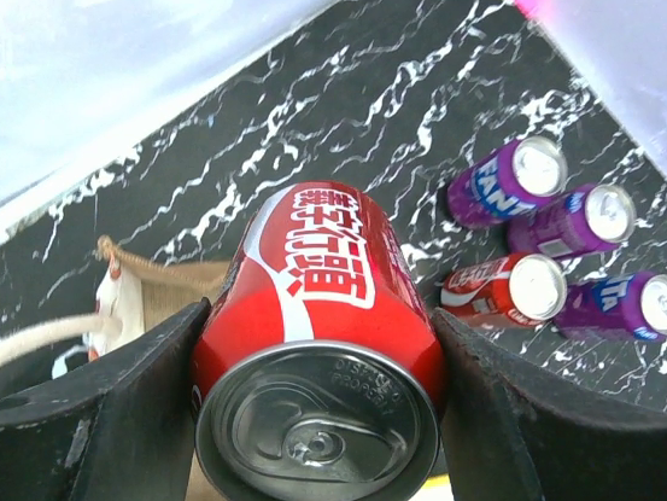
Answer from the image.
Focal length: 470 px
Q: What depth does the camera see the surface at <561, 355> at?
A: 51.6 centimeters
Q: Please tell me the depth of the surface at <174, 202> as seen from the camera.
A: 43.6 centimeters
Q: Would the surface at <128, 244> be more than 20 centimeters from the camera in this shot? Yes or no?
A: yes
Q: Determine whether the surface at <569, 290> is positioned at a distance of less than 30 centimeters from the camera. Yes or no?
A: no
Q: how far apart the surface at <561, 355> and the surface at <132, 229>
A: 46.0 centimeters
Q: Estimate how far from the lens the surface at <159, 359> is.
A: 10.2 centimeters
